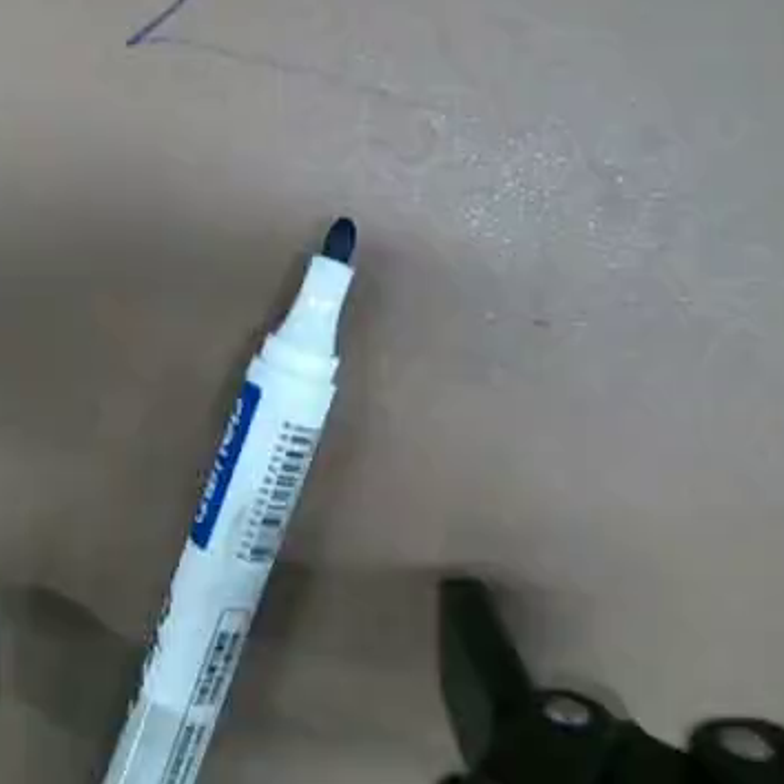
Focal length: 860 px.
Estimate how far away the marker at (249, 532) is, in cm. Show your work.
Actual size ≈ 1.5 cm
Endpoints: (195, 513), (281, 543)
Size in pixels = √((281 - 195)² + (543 - 513)²) = 91 px
Distance = focal length × actual size / size in pixels = 860 × 1.5 / 91 = 14.2 cm
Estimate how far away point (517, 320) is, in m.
0.145
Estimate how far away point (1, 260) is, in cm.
15.1
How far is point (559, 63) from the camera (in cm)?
14.3
